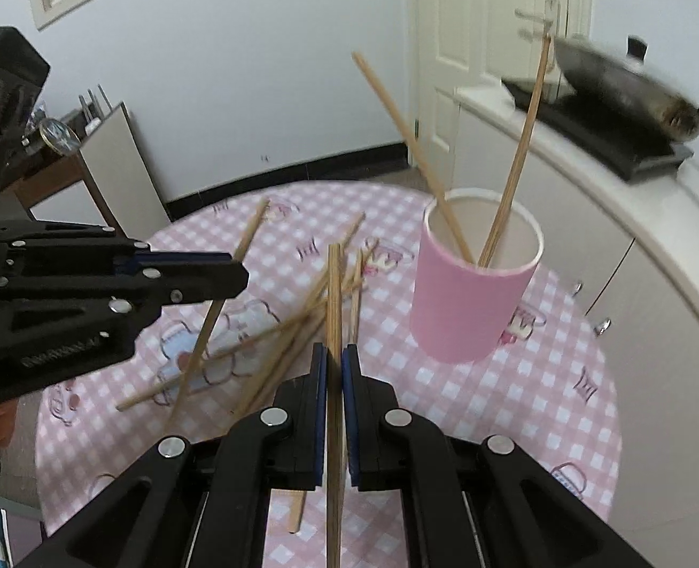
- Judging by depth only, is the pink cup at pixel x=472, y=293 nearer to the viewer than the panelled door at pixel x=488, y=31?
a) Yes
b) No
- a
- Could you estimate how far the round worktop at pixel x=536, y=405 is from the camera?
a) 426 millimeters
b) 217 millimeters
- b
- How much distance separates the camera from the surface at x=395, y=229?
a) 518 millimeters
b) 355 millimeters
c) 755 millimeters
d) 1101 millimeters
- b
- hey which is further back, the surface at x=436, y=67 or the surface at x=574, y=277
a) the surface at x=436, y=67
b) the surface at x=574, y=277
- a
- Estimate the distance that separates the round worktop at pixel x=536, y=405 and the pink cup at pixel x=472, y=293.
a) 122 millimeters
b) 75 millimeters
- a
